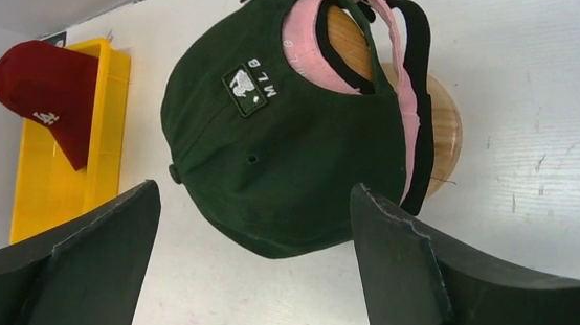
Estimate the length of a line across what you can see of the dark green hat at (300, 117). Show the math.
Actual size ≈ 17.2 cm
Endpoints: (162, 122), (430, 113)
Size in the image = √((430 − 162)² + (122 − 113)²) = 268 px
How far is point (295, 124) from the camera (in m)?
0.225
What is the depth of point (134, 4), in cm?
73.2
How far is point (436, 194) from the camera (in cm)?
40.8
